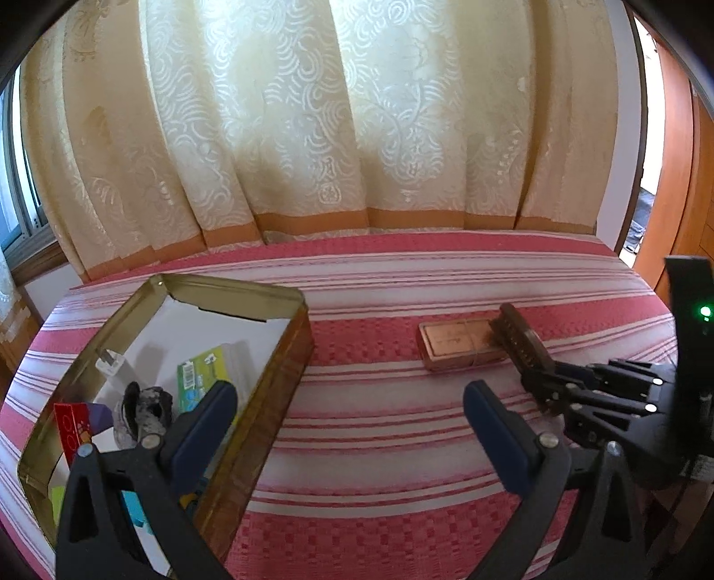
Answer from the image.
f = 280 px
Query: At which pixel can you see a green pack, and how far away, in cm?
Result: (210, 370), 17.2 centimeters
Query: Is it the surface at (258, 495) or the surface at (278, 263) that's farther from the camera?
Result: the surface at (278, 263)
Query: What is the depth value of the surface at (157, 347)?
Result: about 22.3 centimeters
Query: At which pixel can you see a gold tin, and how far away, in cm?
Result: (286, 362), 17.6 centimeters
